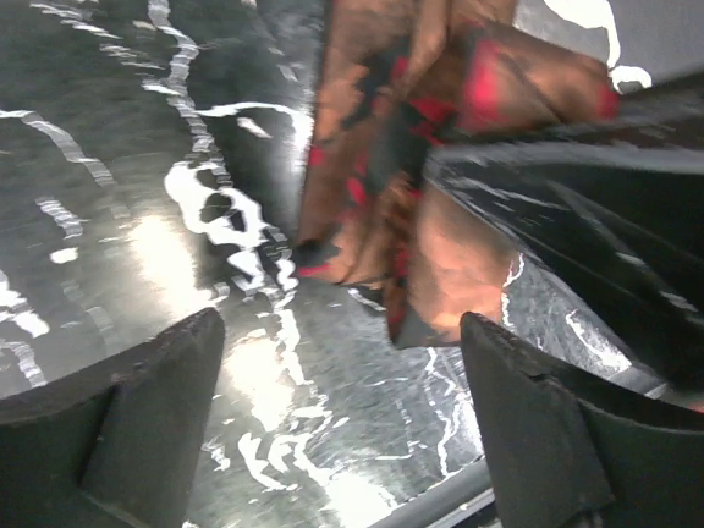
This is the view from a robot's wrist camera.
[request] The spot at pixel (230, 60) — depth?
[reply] Looks like 18.0 centimetres.
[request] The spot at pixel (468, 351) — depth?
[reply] Looks like 11.1 centimetres.
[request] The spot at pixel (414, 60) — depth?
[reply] Looks like 17.8 centimetres.
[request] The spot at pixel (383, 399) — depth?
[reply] Looks like 23.1 centimetres.
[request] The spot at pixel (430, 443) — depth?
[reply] Looks like 24.3 centimetres.
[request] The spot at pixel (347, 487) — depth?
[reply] Looks like 24.2 centimetres.
